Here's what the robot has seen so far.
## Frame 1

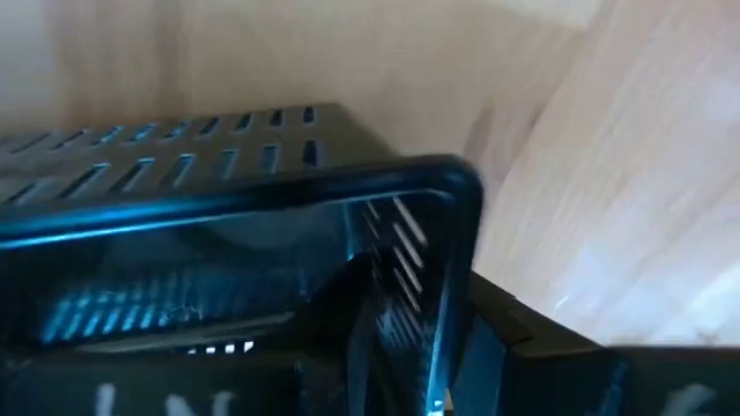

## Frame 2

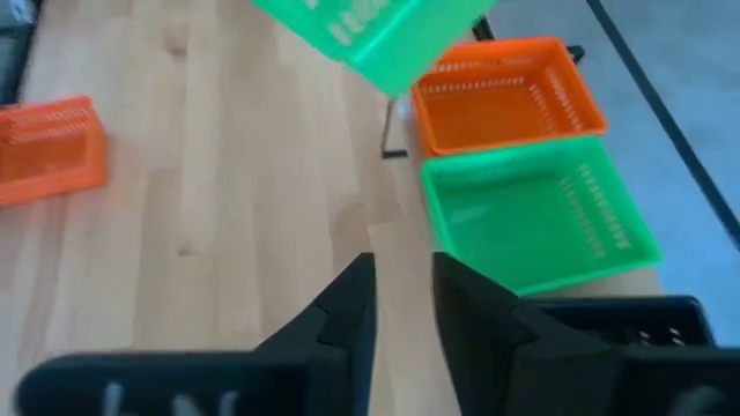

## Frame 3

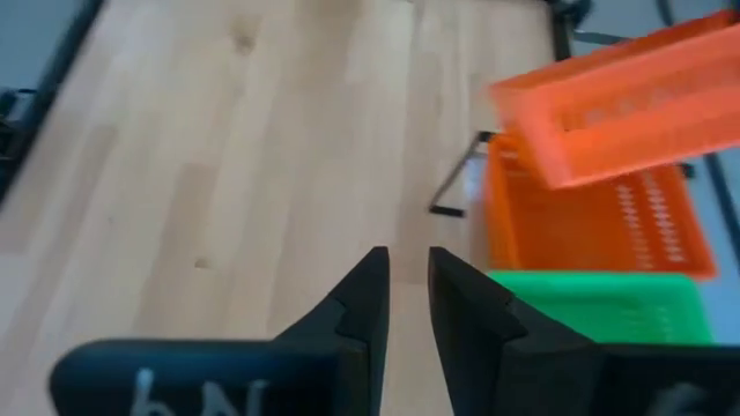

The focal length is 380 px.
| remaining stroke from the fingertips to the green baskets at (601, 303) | 14 cm |
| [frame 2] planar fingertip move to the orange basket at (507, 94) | right by 13 cm / up by 3 cm |
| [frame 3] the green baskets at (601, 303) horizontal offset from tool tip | right by 16 cm |
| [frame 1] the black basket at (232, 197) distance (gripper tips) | 7 cm |
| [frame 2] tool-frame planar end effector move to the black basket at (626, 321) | right by 18 cm / down by 12 cm |
